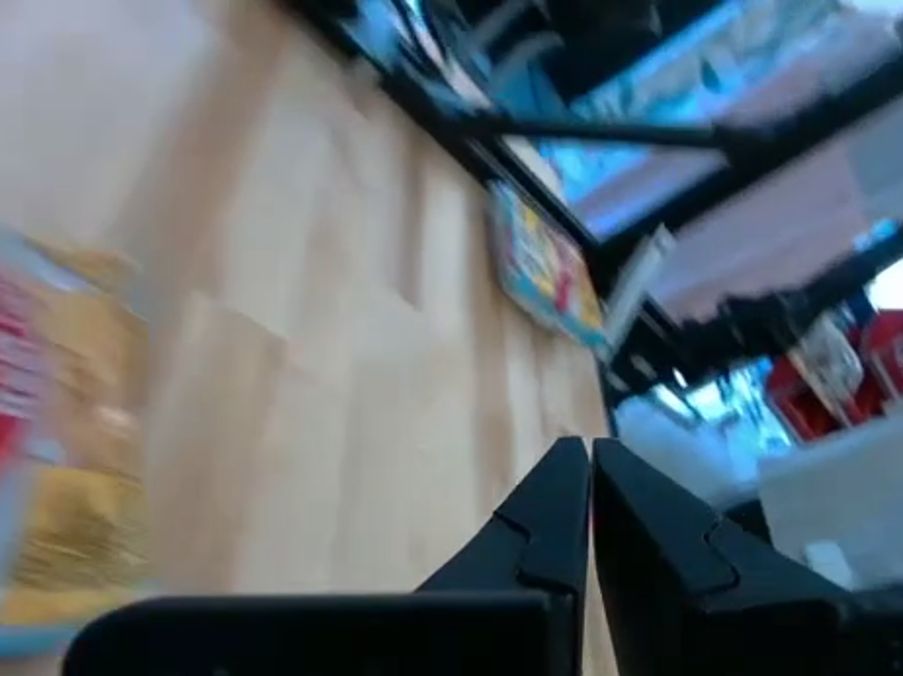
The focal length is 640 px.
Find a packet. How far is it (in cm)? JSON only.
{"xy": [22, 333], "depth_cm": 16.9}
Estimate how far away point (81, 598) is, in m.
0.157
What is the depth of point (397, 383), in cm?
35.6
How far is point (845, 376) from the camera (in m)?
2.513
